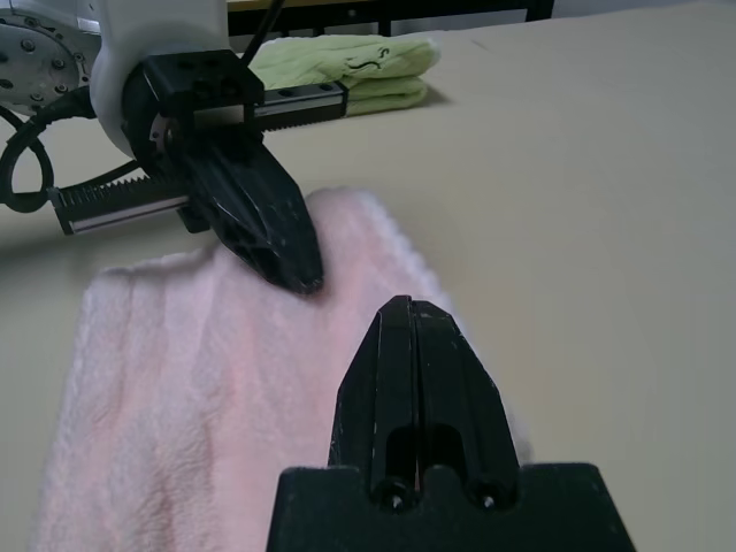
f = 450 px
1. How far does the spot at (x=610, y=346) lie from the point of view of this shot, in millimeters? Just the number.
203
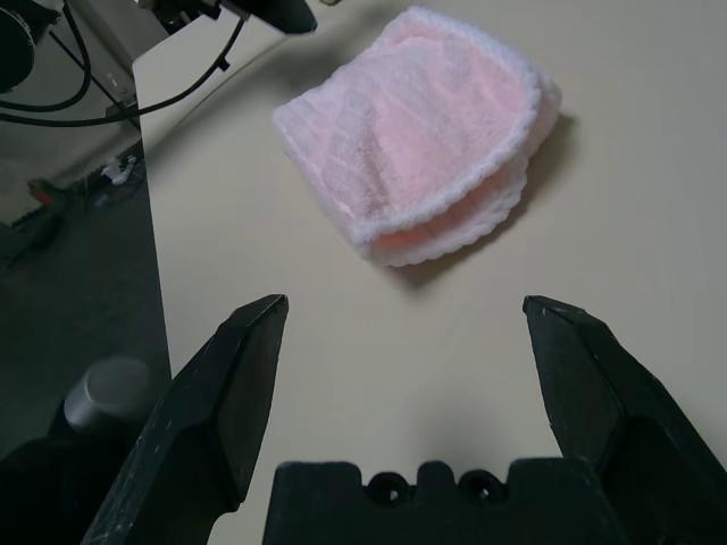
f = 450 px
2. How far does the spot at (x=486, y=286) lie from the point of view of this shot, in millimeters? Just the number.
199
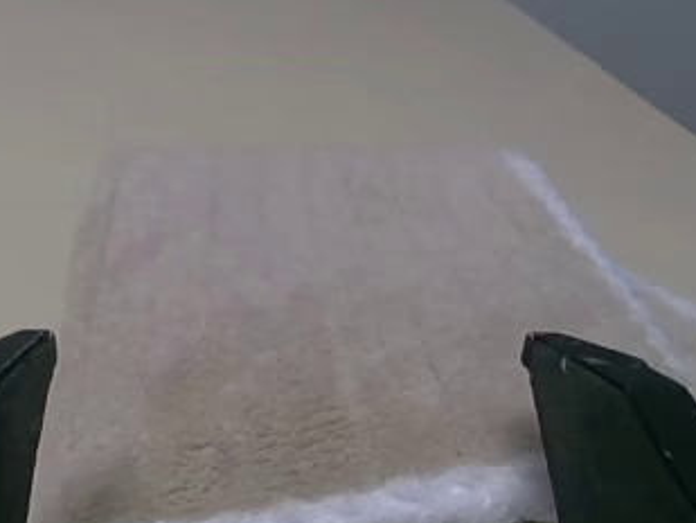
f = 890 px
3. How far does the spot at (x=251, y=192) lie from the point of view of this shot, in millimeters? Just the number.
246
